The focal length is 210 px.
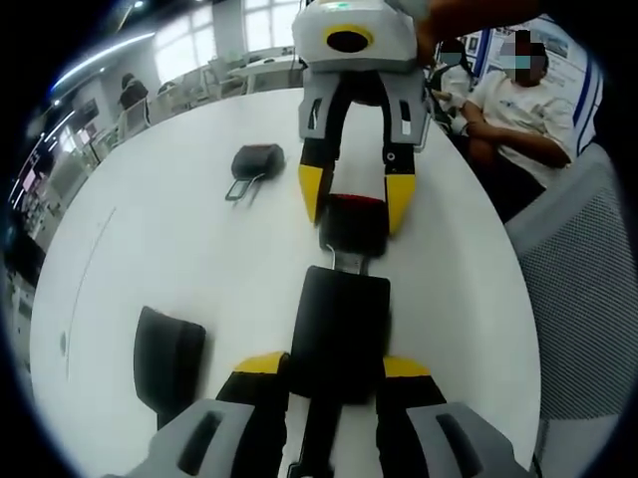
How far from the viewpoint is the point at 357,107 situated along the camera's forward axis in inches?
13.46

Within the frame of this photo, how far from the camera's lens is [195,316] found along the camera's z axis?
13.6cm

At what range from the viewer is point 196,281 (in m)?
0.151

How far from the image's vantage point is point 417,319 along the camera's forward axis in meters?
0.137

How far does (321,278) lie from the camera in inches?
4.75

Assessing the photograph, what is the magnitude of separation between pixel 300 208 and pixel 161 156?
0.344 meters

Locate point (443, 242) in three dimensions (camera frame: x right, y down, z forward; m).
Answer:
(0.104, -0.014, 0.171)

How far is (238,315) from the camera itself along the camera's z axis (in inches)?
5.45

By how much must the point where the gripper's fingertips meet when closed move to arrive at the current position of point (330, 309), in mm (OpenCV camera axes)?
(-2, -31, -4)

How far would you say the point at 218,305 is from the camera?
142 mm

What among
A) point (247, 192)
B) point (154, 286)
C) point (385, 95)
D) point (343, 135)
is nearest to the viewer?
point (385, 95)

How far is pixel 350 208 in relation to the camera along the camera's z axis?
0.153 metres

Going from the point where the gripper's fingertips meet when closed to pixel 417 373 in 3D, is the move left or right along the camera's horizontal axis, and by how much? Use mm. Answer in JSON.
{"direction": "right", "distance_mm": 36}

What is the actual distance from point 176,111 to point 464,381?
4415 millimetres

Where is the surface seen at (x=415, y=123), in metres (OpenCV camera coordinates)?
(0.061, -0.094, 0.118)

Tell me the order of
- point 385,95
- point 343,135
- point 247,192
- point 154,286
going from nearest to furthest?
point 385,95 → point 154,286 → point 247,192 → point 343,135

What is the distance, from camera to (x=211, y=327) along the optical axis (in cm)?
13.3

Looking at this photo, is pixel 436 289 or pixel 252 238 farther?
pixel 252 238

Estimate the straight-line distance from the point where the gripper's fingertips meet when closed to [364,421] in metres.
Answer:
0.050

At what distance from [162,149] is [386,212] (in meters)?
0.457

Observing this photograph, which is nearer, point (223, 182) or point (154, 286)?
point (154, 286)

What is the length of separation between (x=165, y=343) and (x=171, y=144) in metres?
0.418

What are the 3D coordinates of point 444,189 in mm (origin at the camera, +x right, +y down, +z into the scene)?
(134, -79, 210)

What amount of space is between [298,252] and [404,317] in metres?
0.094

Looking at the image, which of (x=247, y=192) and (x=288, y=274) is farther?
(x=247, y=192)

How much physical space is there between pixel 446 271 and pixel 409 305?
0.047 m

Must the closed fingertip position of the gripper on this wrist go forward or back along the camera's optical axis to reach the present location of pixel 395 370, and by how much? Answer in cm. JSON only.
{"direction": "back", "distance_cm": 3.2}
